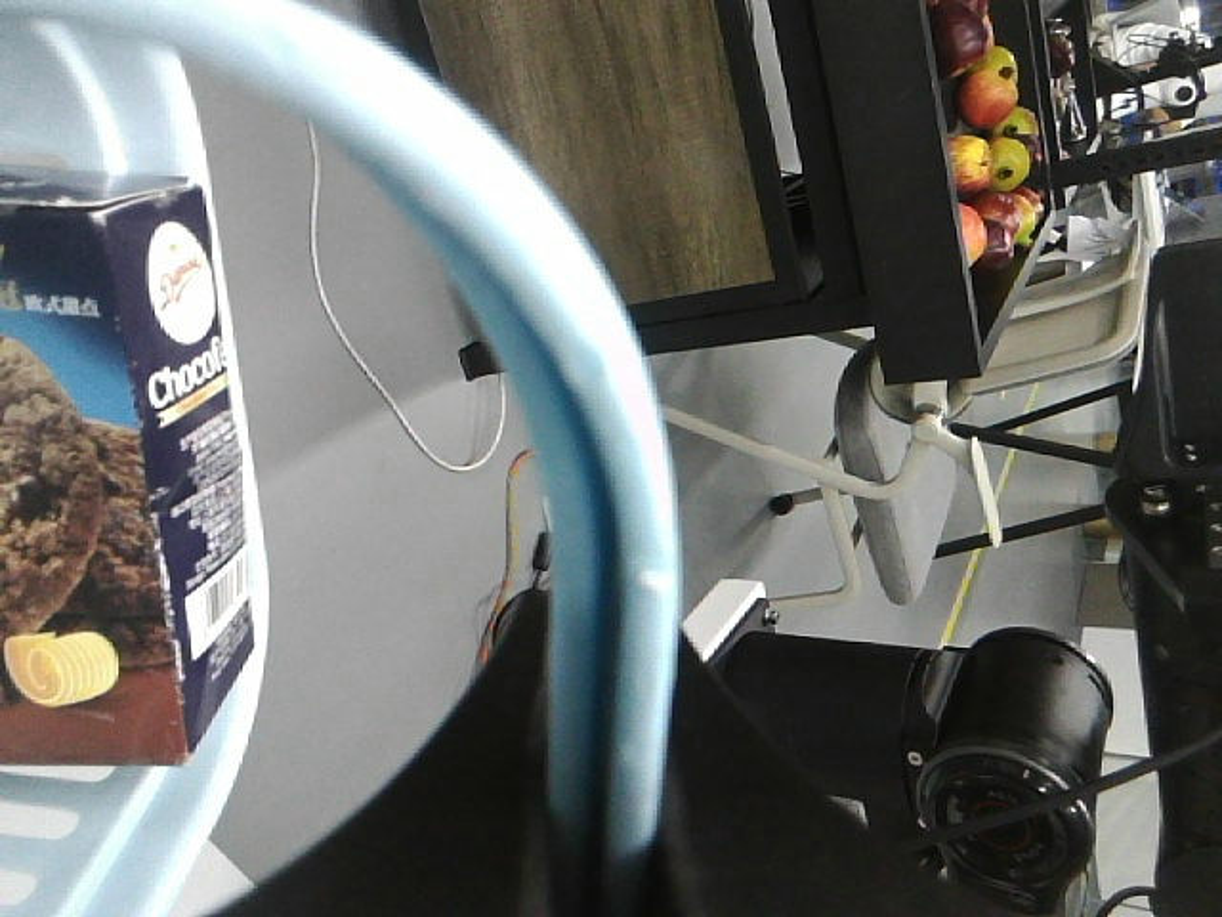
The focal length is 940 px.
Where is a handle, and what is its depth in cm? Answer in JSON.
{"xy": [575, 440], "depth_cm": 7.6}
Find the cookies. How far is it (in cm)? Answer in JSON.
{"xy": [144, 461], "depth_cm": 18.6}
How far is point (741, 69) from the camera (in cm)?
112.2
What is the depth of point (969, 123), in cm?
129.6
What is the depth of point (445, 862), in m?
0.063
